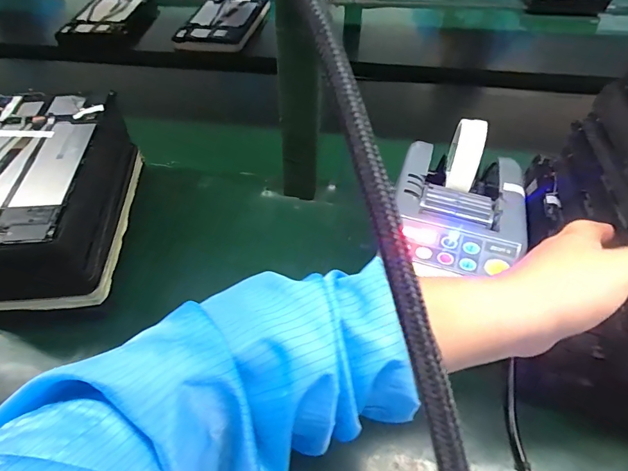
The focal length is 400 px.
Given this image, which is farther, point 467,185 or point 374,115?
point 374,115

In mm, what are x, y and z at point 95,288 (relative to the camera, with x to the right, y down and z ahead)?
(-223, 54, 386)

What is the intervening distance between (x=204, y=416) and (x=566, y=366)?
0.30 metres

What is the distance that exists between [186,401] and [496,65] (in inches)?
56.67

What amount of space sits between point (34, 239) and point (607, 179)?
49.0cm

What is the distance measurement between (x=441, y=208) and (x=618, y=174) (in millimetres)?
145

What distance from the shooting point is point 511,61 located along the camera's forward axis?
1297mm

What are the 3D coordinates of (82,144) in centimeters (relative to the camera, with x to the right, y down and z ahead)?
(-24.7, -9.7, 40.0)

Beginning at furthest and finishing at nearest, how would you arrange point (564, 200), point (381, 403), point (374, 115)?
point (374, 115) > point (564, 200) > point (381, 403)

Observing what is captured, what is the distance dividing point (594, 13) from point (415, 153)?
2.626 feet

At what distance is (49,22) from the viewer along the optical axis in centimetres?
142.1

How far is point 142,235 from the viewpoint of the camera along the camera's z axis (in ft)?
1.60

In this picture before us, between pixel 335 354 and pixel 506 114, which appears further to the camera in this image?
pixel 506 114

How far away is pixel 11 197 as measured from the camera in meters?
0.34

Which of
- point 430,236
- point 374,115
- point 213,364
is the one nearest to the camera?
point 213,364

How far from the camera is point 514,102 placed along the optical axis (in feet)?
4.79

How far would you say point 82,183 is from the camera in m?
0.37

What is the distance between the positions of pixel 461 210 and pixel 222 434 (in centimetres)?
26.7

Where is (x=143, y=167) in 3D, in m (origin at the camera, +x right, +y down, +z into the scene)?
(-0.237, -0.095, 0.530)

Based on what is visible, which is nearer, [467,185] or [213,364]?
[213,364]

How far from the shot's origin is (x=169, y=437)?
184mm

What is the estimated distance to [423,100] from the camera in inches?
56.67

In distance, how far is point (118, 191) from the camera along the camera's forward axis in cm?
45.1
